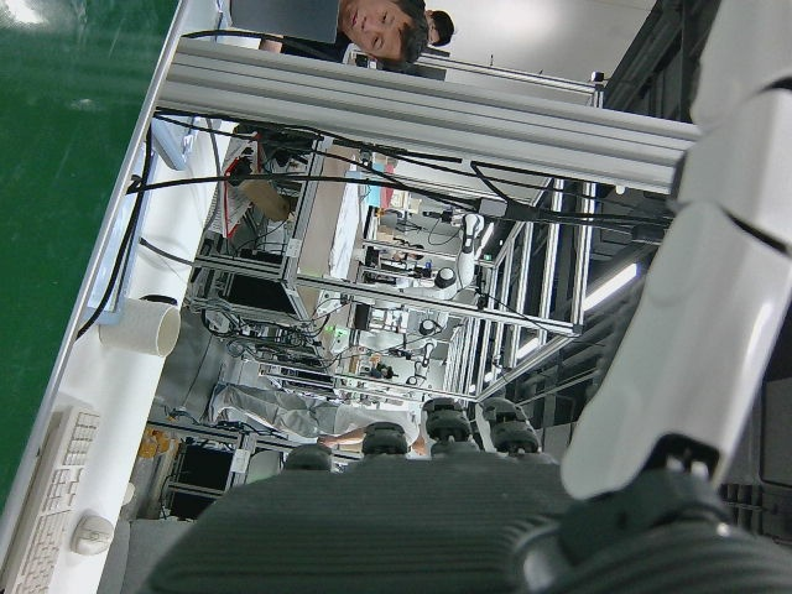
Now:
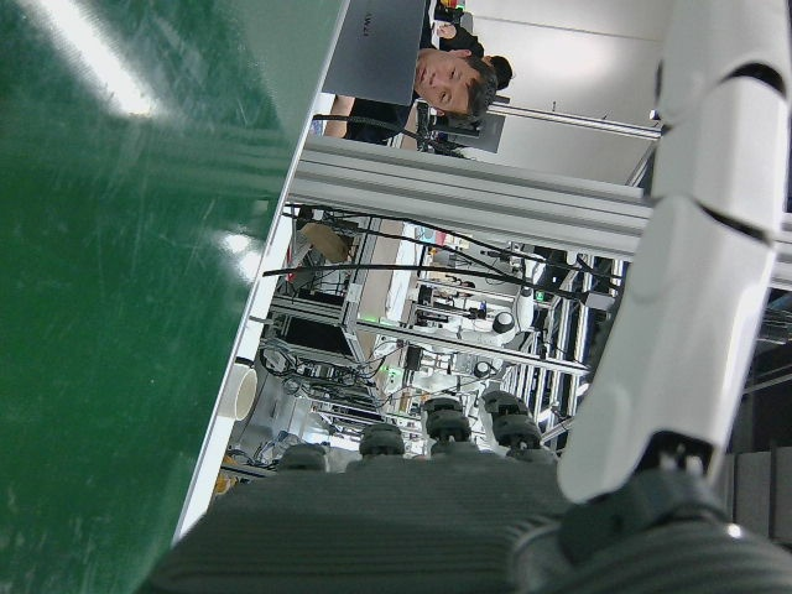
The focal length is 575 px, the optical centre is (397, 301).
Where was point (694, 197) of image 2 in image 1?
moved
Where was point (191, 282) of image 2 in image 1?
[33, 128]
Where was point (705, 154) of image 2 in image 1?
moved
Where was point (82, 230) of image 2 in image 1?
out of view
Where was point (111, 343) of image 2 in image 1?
out of view
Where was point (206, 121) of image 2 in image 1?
out of view
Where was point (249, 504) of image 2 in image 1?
on the gripper
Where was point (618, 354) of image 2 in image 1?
on the gripper
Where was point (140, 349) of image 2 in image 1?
out of view
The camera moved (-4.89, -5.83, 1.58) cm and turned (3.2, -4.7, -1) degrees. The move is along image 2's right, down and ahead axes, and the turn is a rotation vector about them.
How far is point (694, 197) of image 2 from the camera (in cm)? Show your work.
Match in image 1: it moved, so can't triangulate
Depth by eye ~ 8.9 cm
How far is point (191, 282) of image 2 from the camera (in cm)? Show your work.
Match in image 1: (33, 128)
Lens distortion: small
Without the rotation = (33, 128) rotated by (-3.2, 4.7, 1) degrees = (103, 164)
Shift in y = 164 - 282 = -118 px
Pixels from centre = 164 - 301 = -137 px
Depth = (focal length * move down - pixels from centre * move ahead) / shift = (575 * (-5.83) - (-137) * 1.58) / (-118) = (-3352.25 - (-216.46)) / (-118) = -3135.79 / (-118) = 26.6 cm
